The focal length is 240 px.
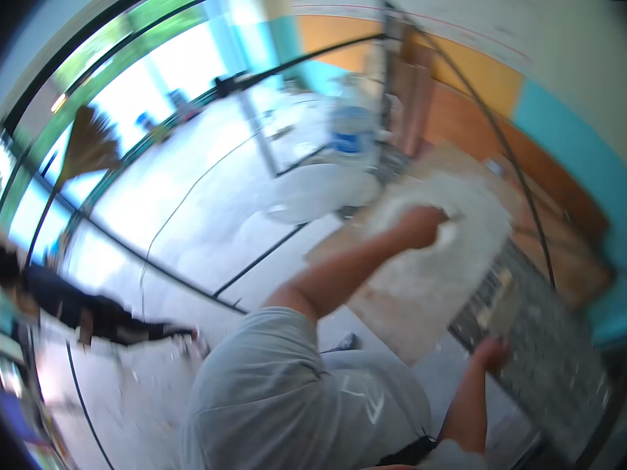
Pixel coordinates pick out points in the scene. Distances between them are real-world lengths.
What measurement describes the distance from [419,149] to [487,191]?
3.582ft

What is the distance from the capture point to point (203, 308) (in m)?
1.517

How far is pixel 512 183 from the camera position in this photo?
3.152ft

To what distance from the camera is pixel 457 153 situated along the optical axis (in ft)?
2.492

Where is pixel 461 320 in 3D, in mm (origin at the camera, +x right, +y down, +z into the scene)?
(391, 230, 524)

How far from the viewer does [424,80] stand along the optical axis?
1.299 m

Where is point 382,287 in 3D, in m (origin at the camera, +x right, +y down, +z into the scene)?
(0.181, 0.140, 0.610)

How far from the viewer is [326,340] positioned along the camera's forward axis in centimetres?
127.7

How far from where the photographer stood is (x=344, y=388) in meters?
0.210

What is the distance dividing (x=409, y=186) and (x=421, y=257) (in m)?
0.263

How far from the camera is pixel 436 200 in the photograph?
2.264ft

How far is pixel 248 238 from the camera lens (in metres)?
1.821

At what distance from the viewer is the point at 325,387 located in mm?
199

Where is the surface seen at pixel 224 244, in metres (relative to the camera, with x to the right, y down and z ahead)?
(-0.716, 0.072, 1.837)

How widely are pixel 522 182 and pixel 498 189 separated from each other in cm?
12.7

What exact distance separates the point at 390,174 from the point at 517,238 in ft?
1.690
